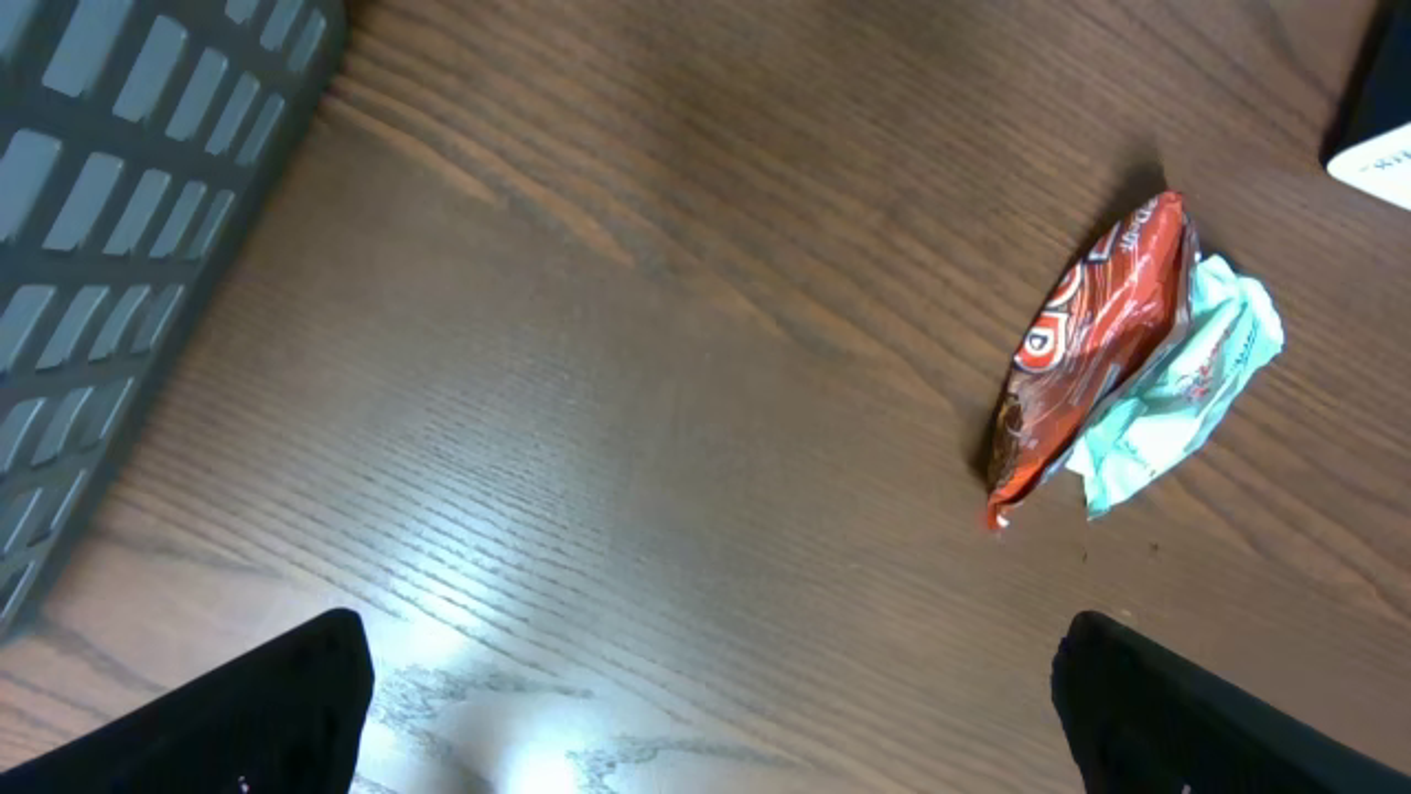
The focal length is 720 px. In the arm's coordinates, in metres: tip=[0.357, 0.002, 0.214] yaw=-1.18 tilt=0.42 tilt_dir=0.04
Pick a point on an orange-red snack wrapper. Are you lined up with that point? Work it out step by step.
Orange-red snack wrapper: pixel (1114, 316)
Where the gripper would land: (631, 442)
Offset right in the image ~ 0.208 m
Offset up in the image ~ 0.057 m
Image right, in the arm's axes = (cos(yaw), sin(yaw)) = (cos(-1.18), sin(-1.18)) = (0.381, -0.925)
Image up, in the arm's axes = (-sin(yaw), cos(yaw)) = (0.925, 0.381)
Move = offset right * image right + offset up * image up = 0.208 * (0.381, -0.925) + 0.057 * (0.925, 0.381) = (0.132, -0.171) m
Goal = tip + move = (0.357, 0.002) + (0.132, -0.171) = (0.489, -0.169) m
Length of the move = sqrt(0.132**2 + (-0.171)**2) = 0.216 m
Lined up (within 0.02 m)? 0.216 >= 0.02, so no
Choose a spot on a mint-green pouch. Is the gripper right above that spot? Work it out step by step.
Mint-green pouch: pixel (1154, 422)
Where the gripper would land: (631, 442)
Offset right in the image ~ 0.218 m
Offset up in the image ~ 0.012 m
Image right, in the arm's axes = (cos(yaw), sin(yaw)) = (cos(-1.18), sin(-1.18)) = (0.381, -0.925)
Image up, in the arm's axes = (-sin(yaw), cos(yaw)) = (0.925, 0.381)
Move = offset right * image right + offset up * image up = 0.218 * (0.381, -0.925) + 0.012 * (0.925, 0.381) = (0.094, -0.197) m
Goal = tip + move = (0.357, 0.002) + (0.094, -0.197) = (0.451, -0.195) m
Length of the move = sqrt(0.094**2 + (-0.197)**2) = 0.218 m
Lined up (within 0.02 m)? 0.218 >= 0.02, so no
